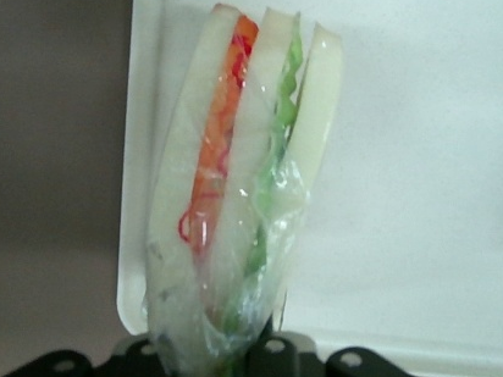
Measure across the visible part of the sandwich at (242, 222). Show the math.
Actual size ~ 4.1 cm
Endpoints: (153, 198), (294, 237)
Size in the image = sqrt((294 - 153)**2 + (237 - 198)**2) = 146 px
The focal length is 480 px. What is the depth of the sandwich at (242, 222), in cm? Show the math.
Depth = focal length * actual size / size in the image = 480 * 4.1 / 146 = 13.5 cm
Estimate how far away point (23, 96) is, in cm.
22.6
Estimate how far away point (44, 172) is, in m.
0.241
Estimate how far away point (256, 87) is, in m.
0.141
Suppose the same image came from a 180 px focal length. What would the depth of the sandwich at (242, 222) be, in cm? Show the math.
Depth = focal length * actual size / size in the image = 180 * 4.1 / 146 = 5.1 cm
